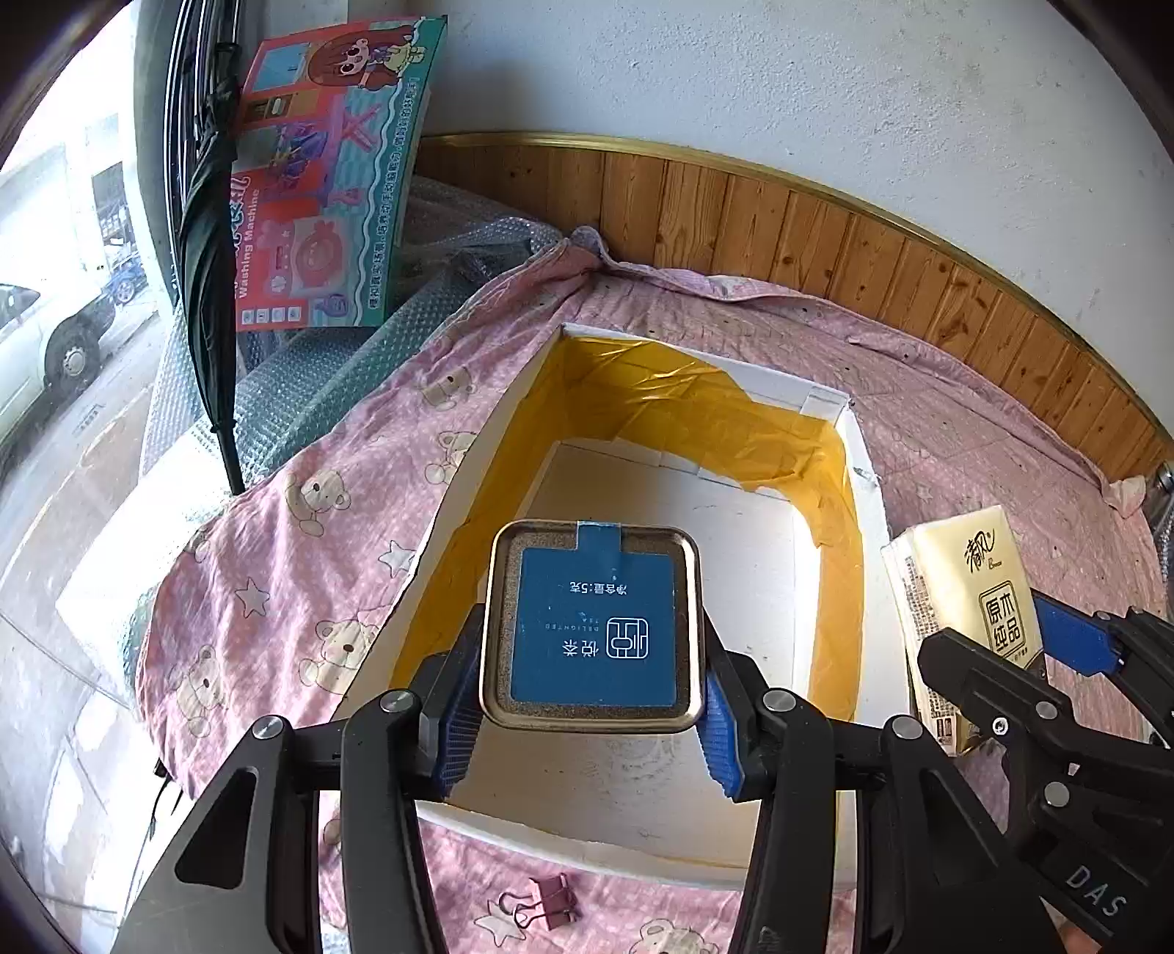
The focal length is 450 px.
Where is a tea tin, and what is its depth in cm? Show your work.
Location: (593, 632)
Edges: (485, 623), (698, 630)
Size in the image = √((698 − 485)² + (630 − 623)²) = 213 px
Actual size ≈ 4.6 cm
Depth = focal length × actual size / size in the image = 450 × 4.6 / 213 = 9.7 cm
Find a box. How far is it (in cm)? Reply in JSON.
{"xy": [866, 507], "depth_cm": 22.9}
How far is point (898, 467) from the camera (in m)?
0.421
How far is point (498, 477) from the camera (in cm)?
27.4
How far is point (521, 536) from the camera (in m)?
0.101
